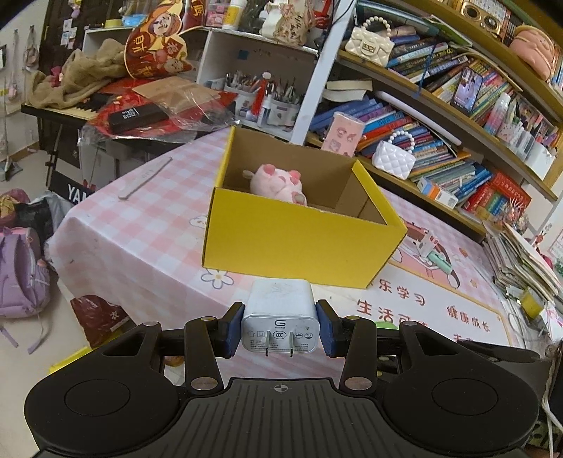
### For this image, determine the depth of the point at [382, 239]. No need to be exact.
Approximately 31 cm.

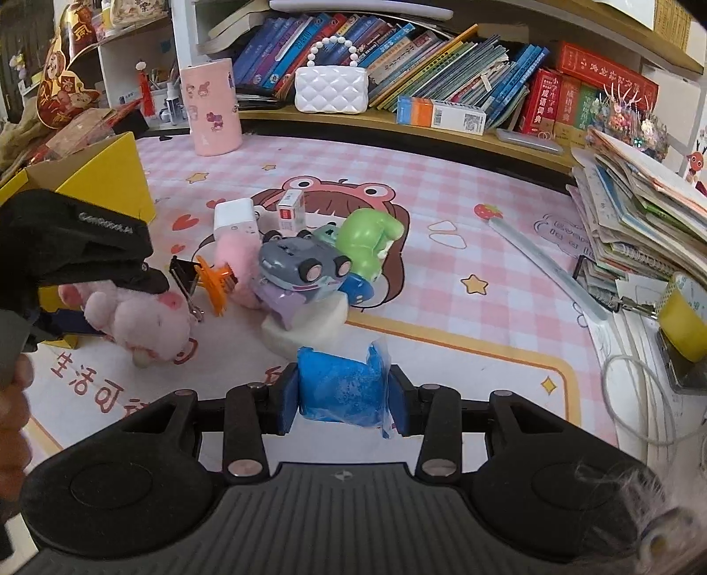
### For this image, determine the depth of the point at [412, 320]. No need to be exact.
Approximately 25 cm.

